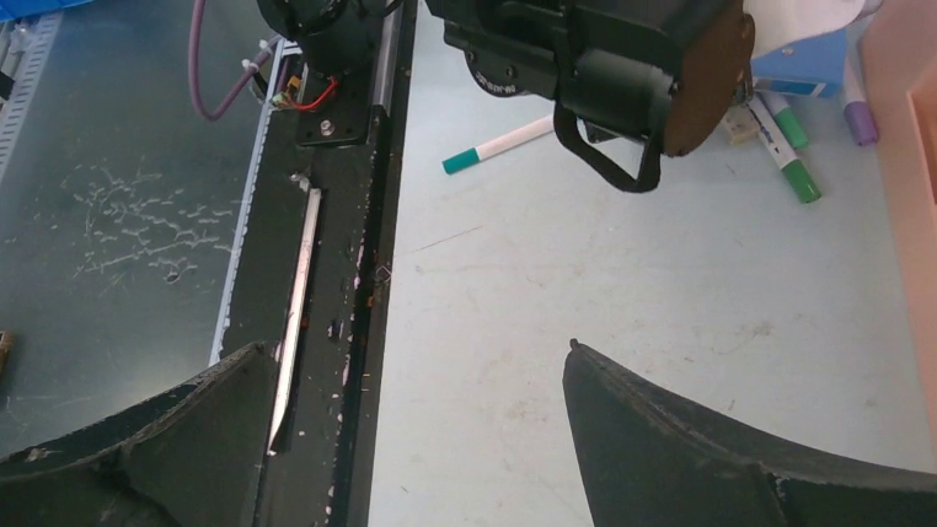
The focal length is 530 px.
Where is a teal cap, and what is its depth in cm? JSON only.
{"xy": [466, 159], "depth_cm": 44.7}
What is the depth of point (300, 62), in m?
0.544
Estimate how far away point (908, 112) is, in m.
0.336
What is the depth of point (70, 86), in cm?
63.1
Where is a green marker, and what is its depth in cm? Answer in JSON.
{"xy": [777, 105], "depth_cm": 38.9}
